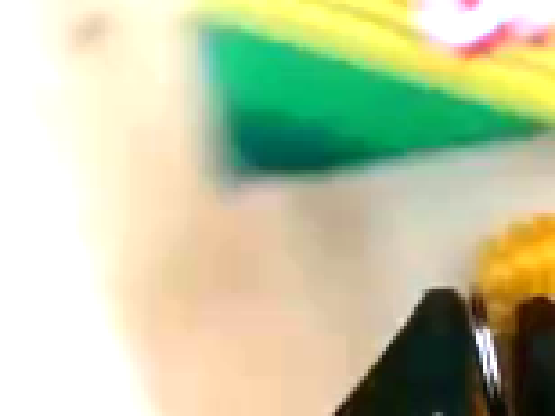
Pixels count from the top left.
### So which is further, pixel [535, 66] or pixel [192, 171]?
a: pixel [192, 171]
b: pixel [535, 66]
a

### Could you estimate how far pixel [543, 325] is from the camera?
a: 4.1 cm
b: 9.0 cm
b

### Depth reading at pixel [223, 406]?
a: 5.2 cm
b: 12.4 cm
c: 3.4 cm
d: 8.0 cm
b

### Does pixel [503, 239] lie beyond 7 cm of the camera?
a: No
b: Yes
b

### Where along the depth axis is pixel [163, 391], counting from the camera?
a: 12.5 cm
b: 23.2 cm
a

